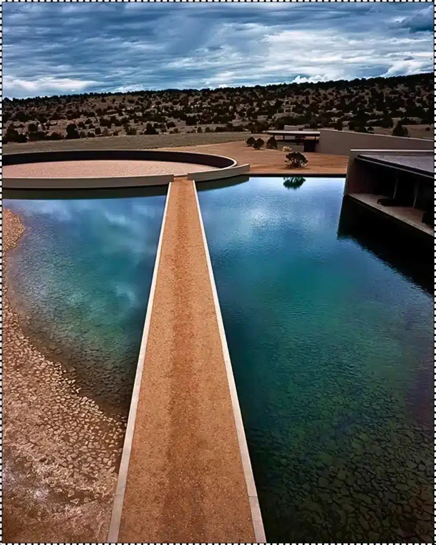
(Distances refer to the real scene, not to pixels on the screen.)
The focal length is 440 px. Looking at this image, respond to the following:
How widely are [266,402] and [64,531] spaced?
12.5 ft

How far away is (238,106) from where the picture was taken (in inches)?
2670

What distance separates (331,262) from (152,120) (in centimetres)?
4840

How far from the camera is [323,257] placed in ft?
48.3

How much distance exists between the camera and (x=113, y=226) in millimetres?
18062

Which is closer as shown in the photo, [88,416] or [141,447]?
[141,447]

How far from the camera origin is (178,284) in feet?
36.3

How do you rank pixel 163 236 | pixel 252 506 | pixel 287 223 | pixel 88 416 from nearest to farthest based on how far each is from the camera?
pixel 252 506 → pixel 88 416 → pixel 163 236 → pixel 287 223

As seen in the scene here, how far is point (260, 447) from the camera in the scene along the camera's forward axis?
22.9 ft

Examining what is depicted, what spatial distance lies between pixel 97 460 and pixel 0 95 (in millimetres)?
6742

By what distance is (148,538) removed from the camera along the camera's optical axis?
16.4 ft

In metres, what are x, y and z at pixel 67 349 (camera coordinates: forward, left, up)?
(9.59, 3.30, -1.69)

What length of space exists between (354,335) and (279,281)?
10.5 feet

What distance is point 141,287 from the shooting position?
1245 cm

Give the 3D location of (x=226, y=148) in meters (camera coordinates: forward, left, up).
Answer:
(37.56, -0.73, 10.60)

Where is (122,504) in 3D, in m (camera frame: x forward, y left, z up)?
(5.32, 1.16, -2.81)

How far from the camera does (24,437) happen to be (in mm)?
7156

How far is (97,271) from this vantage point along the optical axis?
13602 mm

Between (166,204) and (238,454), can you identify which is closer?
(238,454)

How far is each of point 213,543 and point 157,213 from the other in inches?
637

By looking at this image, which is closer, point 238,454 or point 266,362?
point 238,454

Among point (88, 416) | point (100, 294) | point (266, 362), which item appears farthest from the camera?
point (100, 294)

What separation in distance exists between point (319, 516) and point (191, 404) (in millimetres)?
2391
